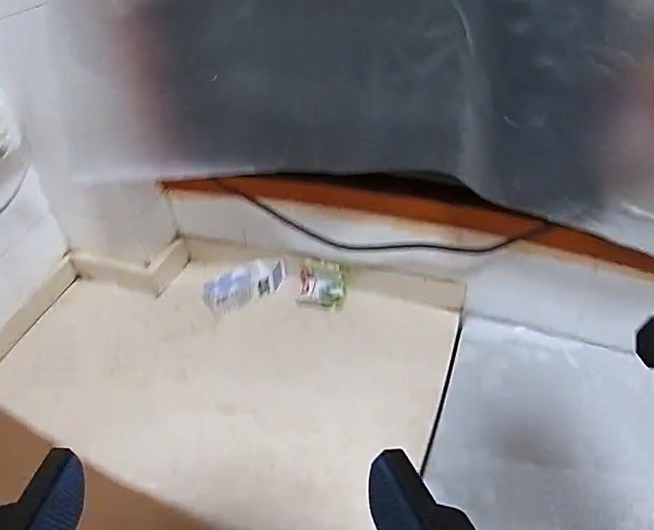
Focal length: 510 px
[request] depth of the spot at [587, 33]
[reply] 35.1 cm
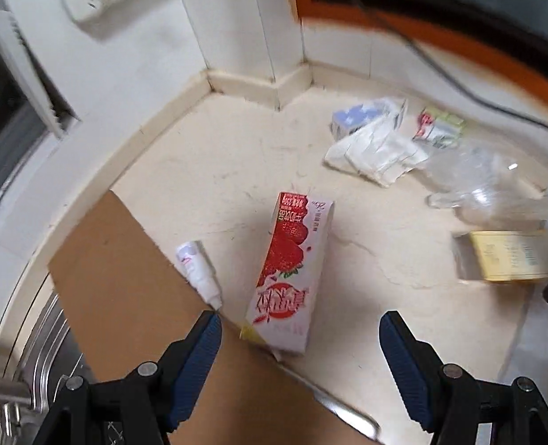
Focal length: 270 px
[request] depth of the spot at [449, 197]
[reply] 25.3 cm
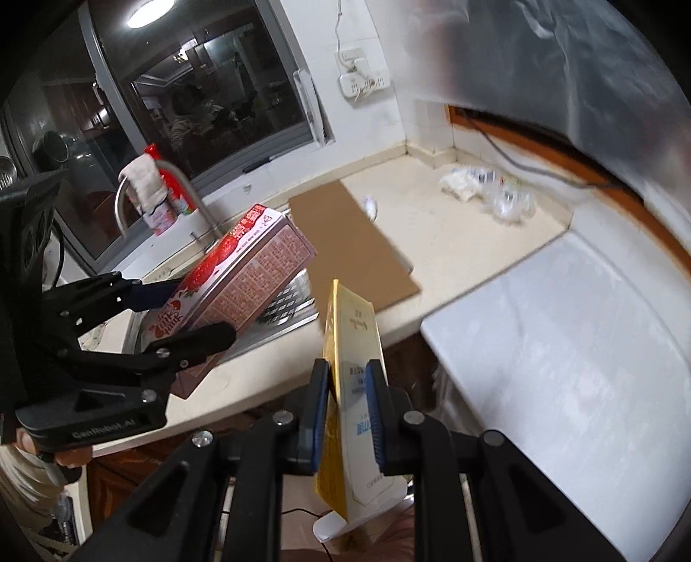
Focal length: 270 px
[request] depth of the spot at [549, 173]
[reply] 36.4 cm
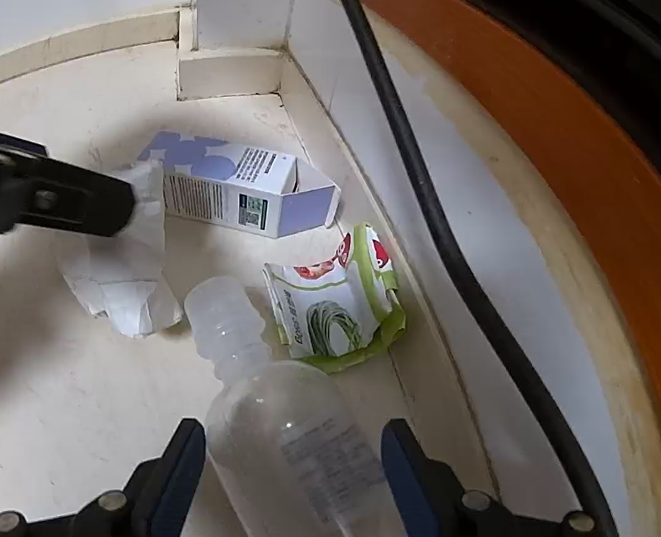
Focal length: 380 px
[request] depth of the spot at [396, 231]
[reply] 17.6 cm
